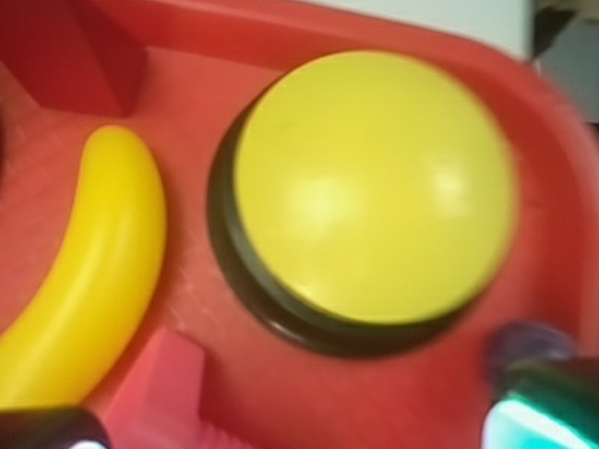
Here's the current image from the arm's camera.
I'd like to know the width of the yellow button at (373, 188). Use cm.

7.2 cm

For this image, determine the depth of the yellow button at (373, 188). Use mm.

116 mm

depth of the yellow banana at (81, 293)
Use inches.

4.7 in

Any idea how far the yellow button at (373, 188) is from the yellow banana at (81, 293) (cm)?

7.5 cm

